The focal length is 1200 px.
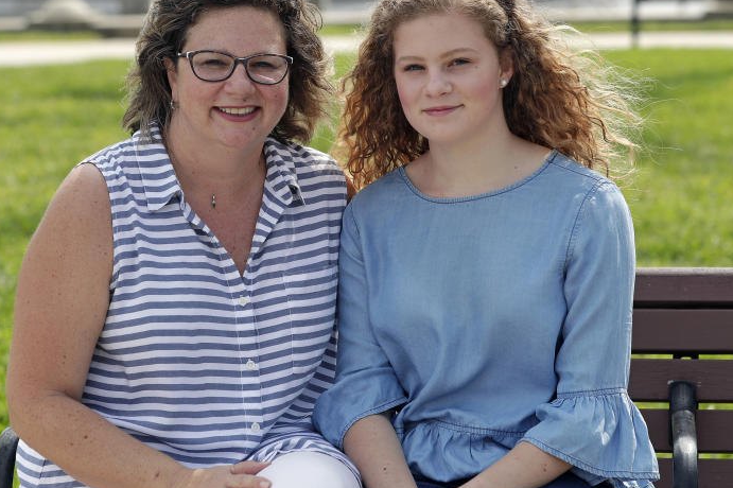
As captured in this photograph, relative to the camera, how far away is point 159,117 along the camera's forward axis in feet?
9.48

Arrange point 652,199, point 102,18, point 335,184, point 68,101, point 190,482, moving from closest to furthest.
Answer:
point 190,482 → point 335,184 → point 652,199 → point 68,101 → point 102,18

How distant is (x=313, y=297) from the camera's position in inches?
111

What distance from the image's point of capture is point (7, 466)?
104 inches

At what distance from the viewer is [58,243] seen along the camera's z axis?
8.34 feet

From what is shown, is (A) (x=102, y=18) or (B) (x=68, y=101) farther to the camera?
(A) (x=102, y=18)

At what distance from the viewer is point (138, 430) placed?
263 centimetres

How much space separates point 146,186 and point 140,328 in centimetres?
32

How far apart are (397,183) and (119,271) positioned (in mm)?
723

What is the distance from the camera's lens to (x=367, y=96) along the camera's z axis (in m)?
3.05

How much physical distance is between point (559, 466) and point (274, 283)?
0.76 metres

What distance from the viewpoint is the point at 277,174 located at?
290cm

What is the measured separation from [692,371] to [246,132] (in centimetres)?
126

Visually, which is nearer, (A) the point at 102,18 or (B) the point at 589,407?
(B) the point at 589,407

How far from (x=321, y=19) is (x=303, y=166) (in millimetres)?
401

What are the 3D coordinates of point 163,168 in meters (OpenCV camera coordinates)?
(-0.46, -0.17, 2.71)

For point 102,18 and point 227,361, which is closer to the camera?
point 227,361

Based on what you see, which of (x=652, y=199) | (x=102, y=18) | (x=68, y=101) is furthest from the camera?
(x=102, y=18)

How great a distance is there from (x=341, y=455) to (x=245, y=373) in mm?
281

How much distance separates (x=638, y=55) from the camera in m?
13.3

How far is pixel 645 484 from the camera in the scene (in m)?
2.62

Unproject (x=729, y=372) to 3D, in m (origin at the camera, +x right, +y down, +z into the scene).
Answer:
(0.90, 0.32, 3.01)

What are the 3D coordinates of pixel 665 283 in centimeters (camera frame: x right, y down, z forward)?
(75, 10, 303)
